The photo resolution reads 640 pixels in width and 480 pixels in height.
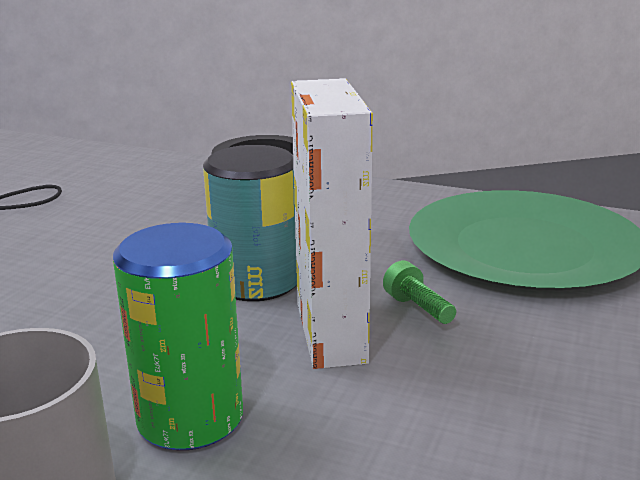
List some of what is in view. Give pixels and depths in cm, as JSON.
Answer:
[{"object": "can", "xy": [180, 333], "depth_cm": 41.7}, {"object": "plate", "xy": [528, 238], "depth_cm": 70.9}]

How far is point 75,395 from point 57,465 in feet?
0.115

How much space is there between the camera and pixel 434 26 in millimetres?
3017

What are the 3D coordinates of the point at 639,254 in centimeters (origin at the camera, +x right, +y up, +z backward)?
(27.2, -1.2, -65.4)

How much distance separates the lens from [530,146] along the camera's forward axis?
3350 mm

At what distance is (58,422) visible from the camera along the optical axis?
1.178 feet

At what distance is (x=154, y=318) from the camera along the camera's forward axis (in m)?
0.413

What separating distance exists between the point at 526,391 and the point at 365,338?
111mm

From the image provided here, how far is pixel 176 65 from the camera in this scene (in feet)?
9.272

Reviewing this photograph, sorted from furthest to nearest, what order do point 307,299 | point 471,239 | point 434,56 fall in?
point 434,56 > point 471,239 > point 307,299

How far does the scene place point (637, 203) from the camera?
116.69 inches

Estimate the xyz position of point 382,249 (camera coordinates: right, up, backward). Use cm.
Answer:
(5.7, -0.9, -70.1)

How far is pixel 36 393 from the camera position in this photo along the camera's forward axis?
0.430m

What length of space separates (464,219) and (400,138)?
2.473m

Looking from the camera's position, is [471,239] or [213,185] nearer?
[213,185]

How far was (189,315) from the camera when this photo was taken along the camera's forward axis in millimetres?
414

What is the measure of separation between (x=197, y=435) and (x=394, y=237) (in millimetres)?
332

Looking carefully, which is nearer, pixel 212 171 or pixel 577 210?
pixel 212 171
